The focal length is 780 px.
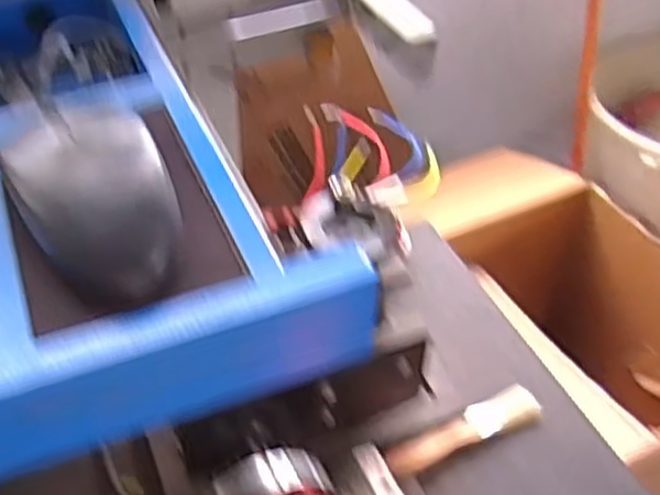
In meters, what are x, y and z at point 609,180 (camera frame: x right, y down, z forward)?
(0.501, -0.124, 1.513)

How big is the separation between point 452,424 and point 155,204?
0.442 metres

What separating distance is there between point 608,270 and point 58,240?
3.808 ft

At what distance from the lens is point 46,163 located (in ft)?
0.934

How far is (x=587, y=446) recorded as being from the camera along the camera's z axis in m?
0.669

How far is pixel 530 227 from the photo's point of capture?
1.336m

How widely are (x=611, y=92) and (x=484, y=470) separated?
127.0cm

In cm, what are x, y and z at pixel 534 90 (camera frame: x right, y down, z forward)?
(37.0, -29.3, 151.3)

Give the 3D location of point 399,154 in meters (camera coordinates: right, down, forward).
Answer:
(0.071, -0.100, 0.853)

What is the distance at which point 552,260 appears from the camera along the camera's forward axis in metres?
1.346

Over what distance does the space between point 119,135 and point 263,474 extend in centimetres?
29.5

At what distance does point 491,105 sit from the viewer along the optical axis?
1510 mm

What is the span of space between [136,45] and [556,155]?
1.253 metres

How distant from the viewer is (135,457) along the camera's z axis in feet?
2.106

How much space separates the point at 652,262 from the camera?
49.26 inches

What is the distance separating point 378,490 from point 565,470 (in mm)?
174

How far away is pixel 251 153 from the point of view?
1.498m

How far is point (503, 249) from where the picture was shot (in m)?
1.360
